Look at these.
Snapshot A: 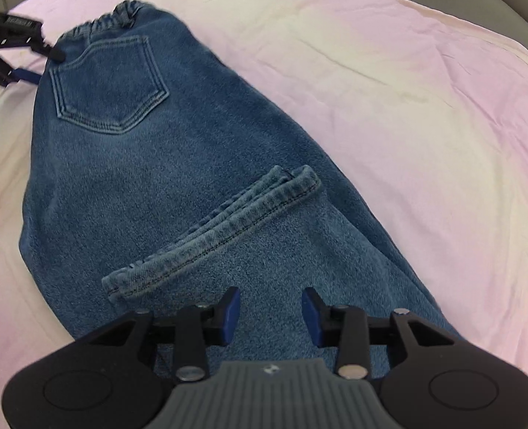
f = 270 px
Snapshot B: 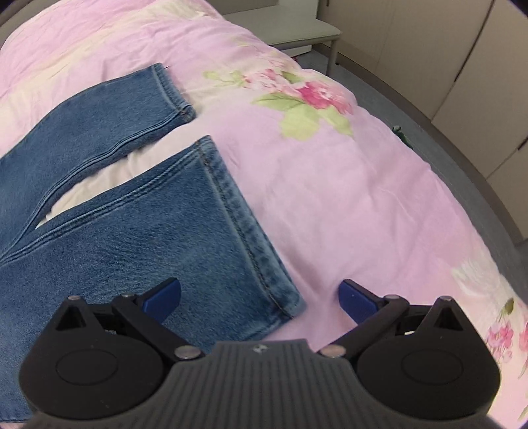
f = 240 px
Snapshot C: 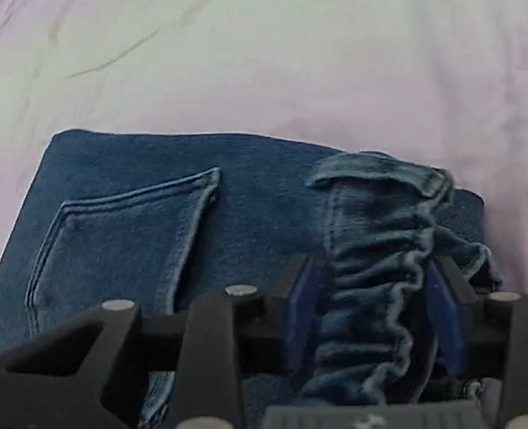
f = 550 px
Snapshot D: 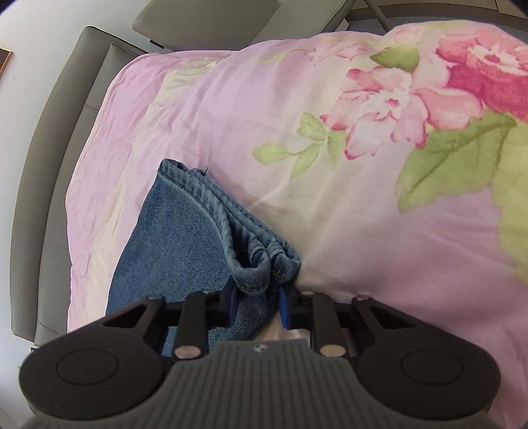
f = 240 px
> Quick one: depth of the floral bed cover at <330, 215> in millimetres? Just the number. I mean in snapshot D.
114
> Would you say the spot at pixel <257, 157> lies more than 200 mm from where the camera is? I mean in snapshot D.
no
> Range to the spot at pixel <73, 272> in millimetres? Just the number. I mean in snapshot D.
751
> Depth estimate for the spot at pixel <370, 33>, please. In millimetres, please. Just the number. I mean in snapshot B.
913
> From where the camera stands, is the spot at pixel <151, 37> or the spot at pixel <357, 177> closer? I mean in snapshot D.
spot at pixel <357, 177>
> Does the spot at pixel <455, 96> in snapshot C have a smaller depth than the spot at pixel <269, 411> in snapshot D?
no
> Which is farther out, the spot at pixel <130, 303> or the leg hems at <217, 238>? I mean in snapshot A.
leg hems at <217, 238>
